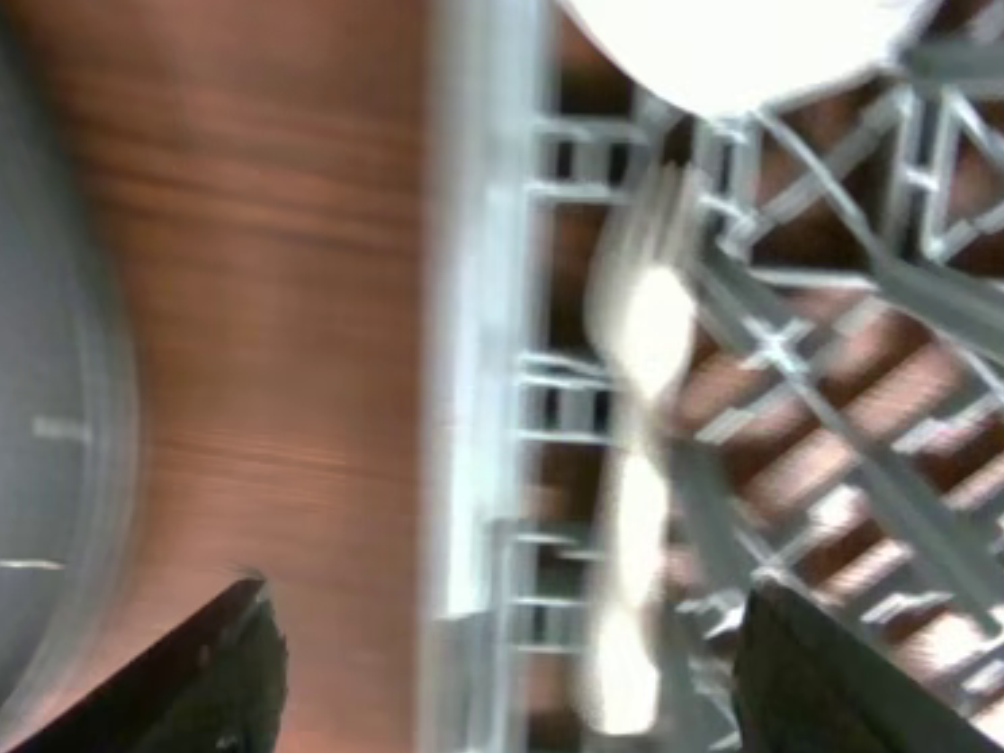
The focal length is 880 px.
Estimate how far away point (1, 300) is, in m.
0.258
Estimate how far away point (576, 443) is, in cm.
25.5
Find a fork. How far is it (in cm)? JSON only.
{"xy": [640, 306], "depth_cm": 21.7}
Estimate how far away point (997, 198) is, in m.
0.223
